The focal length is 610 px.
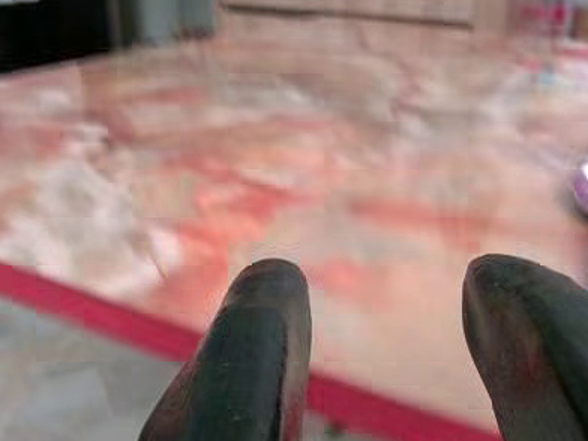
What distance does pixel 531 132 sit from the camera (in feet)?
1.289

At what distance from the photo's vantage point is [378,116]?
42.6 centimetres

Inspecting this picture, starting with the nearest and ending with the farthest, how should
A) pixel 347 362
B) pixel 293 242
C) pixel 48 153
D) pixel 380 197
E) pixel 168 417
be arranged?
1. pixel 168 417
2. pixel 347 362
3. pixel 293 242
4. pixel 380 197
5. pixel 48 153

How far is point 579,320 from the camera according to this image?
69 mm

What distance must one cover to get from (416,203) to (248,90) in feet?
0.824

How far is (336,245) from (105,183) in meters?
0.126

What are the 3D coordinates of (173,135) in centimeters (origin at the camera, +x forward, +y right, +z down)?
(37.0, -7.4, -5.2)

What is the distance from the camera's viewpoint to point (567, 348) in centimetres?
6.5

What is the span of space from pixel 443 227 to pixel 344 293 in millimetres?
71

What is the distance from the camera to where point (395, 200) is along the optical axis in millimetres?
282

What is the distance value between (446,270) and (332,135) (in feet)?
0.574

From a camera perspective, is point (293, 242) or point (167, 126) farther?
point (167, 126)

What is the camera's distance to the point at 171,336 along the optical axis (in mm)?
203

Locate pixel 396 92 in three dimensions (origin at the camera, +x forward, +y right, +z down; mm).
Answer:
(499, 85, -107)

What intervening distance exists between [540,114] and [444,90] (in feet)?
0.309

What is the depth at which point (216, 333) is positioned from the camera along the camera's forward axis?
7.1cm

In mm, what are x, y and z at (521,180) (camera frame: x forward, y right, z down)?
(308, 118, -21)

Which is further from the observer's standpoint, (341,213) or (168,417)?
(341,213)

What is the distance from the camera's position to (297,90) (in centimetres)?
49.6

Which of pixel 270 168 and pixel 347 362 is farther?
pixel 270 168

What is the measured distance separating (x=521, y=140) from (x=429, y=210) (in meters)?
0.143

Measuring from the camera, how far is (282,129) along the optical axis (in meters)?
0.389

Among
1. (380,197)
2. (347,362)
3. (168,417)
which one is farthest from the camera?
(380,197)
